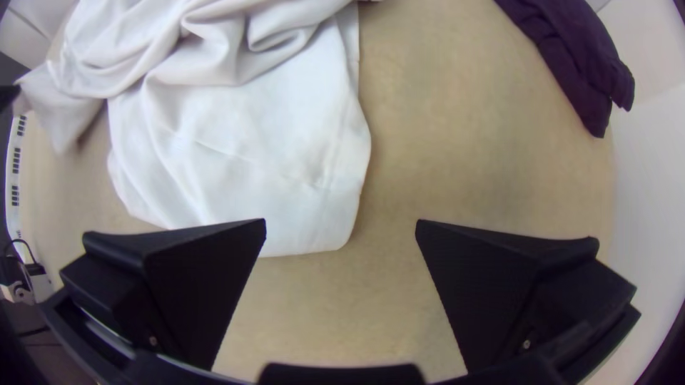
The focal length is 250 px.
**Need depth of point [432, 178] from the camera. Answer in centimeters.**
17.1 cm

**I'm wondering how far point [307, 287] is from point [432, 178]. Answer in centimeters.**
12.1 cm

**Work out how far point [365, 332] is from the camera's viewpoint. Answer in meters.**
0.155 m

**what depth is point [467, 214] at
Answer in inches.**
6.6 in

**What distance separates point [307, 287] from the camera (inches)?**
6.3 in

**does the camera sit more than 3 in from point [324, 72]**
yes

